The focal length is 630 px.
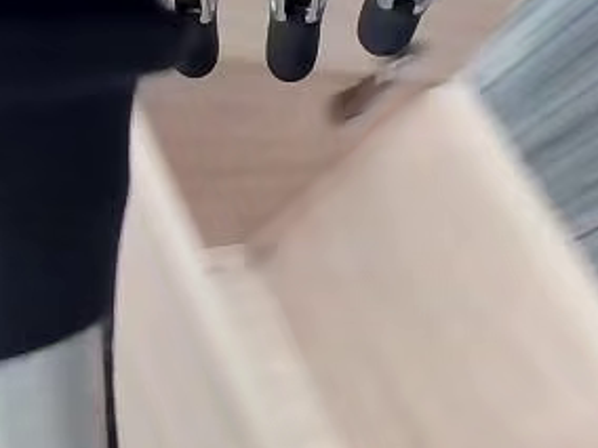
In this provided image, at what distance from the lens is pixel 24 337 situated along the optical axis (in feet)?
0.199

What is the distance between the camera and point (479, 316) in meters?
0.668

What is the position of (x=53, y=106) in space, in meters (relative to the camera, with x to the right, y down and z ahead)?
(-0.022, -0.011, 0.054)

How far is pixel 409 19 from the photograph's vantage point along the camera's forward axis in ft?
0.578

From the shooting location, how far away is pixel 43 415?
63 mm

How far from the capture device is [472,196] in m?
0.667

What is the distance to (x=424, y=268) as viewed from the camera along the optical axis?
0.696 m

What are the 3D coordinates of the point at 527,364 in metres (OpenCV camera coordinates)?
(0.211, 0.134, 0.644)

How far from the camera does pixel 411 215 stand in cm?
70.1

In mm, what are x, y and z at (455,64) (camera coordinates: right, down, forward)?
(163, -171, 711)

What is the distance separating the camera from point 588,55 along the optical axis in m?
0.652

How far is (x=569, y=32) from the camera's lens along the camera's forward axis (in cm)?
65.9
